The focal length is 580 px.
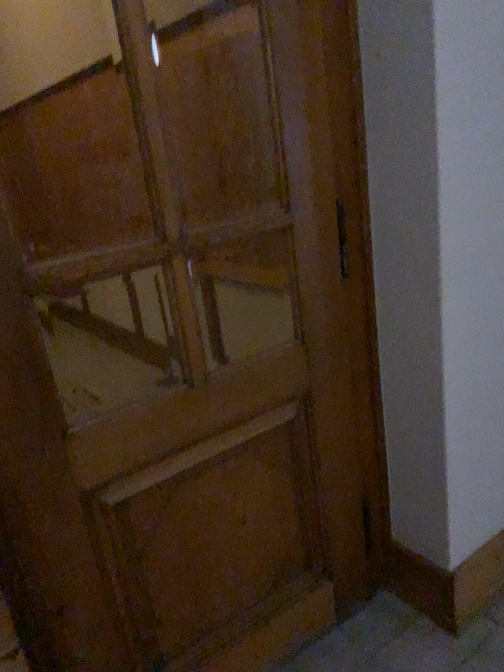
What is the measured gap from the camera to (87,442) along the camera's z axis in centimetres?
135

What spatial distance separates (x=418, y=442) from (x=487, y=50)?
1.13 m

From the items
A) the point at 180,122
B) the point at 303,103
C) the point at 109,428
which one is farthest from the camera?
the point at 180,122

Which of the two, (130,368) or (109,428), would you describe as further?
(130,368)

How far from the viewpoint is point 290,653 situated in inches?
75.5

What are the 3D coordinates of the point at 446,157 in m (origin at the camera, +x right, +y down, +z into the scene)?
(0.52, -0.47, 1.54)

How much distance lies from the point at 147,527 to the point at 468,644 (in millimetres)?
1159

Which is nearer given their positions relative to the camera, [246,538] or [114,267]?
[114,267]

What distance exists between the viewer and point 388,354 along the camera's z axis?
71.9 inches

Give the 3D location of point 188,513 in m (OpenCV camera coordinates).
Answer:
(-0.17, 0.48, 1.56)

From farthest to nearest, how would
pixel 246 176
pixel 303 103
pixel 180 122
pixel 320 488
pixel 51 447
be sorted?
pixel 180 122, pixel 246 176, pixel 320 488, pixel 303 103, pixel 51 447

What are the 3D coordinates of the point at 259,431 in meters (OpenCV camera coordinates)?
(0.02, 0.27, 1.65)

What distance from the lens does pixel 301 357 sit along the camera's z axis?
1.68 metres

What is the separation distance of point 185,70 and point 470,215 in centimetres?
210

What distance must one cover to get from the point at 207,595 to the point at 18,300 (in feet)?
3.27

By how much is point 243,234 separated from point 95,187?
2254 millimetres

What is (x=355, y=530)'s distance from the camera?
6.55 feet

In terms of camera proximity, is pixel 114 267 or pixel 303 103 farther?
pixel 303 103

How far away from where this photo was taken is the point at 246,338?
3.46m

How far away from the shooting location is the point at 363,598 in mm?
2099

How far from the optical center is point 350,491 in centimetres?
193

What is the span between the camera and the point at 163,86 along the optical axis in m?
3.31

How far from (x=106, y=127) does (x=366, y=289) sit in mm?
3319
